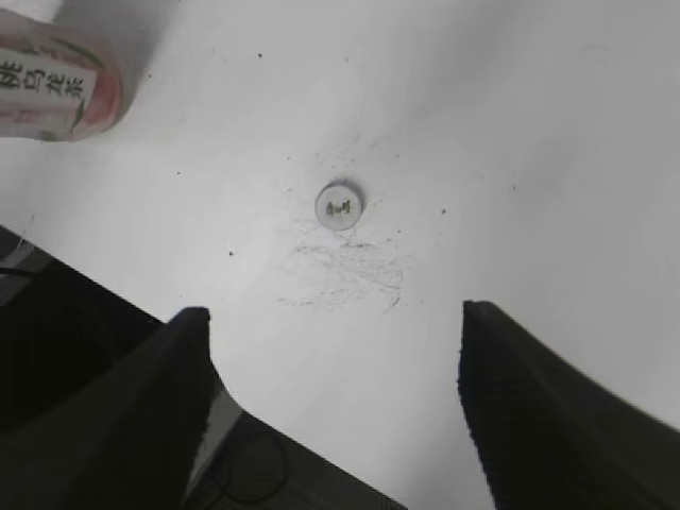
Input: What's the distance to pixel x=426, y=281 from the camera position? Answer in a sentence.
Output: The estimated depth of pixel x=426, y=281 from the camera is 33.5 cm.
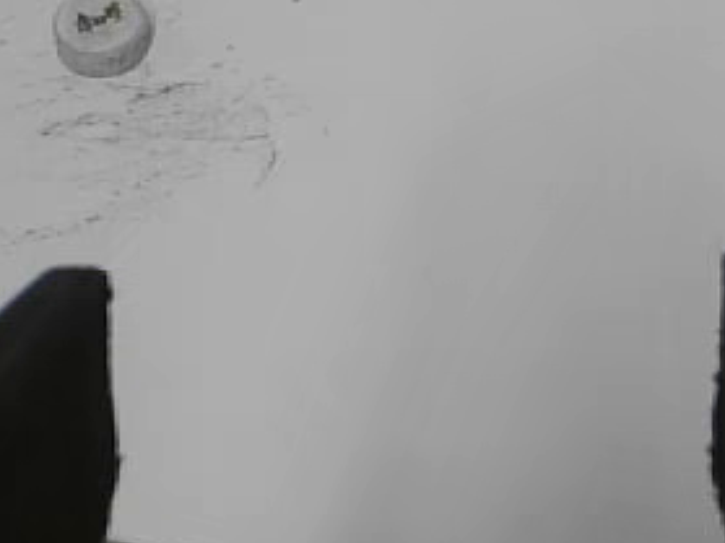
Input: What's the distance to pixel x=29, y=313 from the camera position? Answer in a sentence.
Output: The estimated depth of pixel x=29, y=313 from the camera is 10.7 cm.
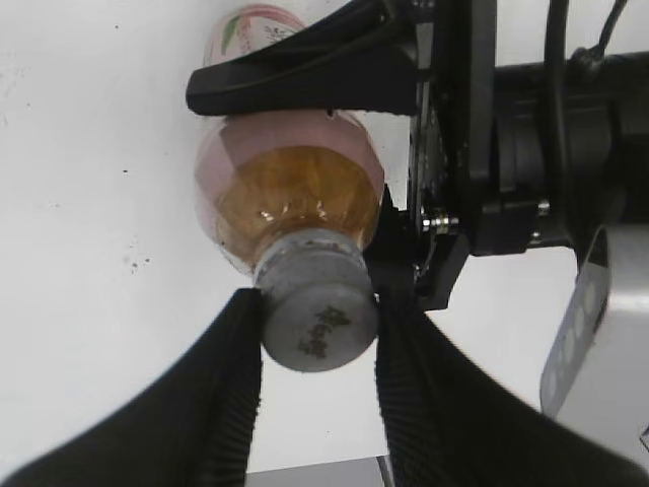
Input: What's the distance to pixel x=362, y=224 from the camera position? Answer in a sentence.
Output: The estimated depth of pixel x=362, y=224 from the camera is 15.0 cm.
